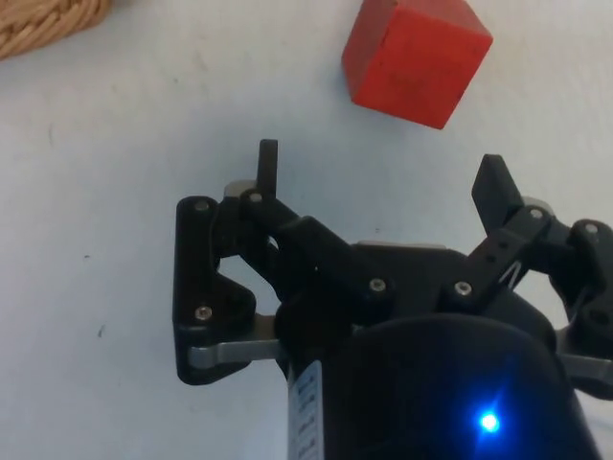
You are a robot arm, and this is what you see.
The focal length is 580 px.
Between the point at (257, 371) and the point at (433, 184), the lens is nearest to the point at (433, 184).
Going straight from the point at (207, 424) to the point at (257, 371) covers 0.09 metres.
Ranking the point at (327, 161) and the point at (529, 28) by depth, the farther comes out as the point at (327, 161).
Comparing the point at (207, 424) and the point at (389, 95), the smaller distance from the camera belongs to the point at (389, 95).
The straight-line distance between the point at (433, 184) and the point at (327, 161) is 0.07 metres.
The point at (397, 136) sits 0.35 metres from the camera.
